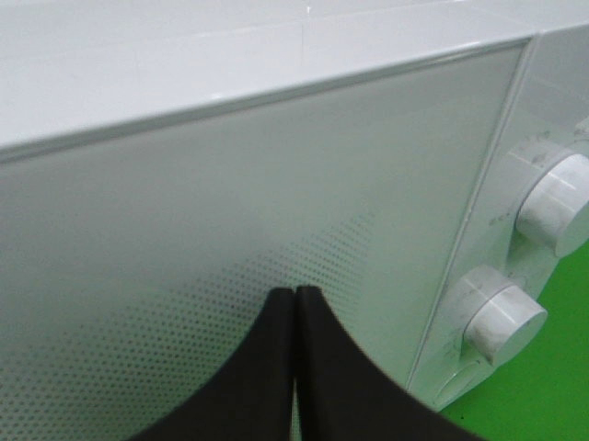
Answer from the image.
How far into the scene is the perforated door panel near (185, 258), counting from the camera?
=> 9.9 cm from the camera.
At what distance from the camera does the knobs near (505, 317) appear?
=> Its depth is about 21.8 cm.
Can you tell if point (319, 204) is closer to the camera than point (527, 201)?
=> Yes.
Nearer to camera: point (513, 70), or point (186, 318)?
=> Point (186, 318) is the nearer one.
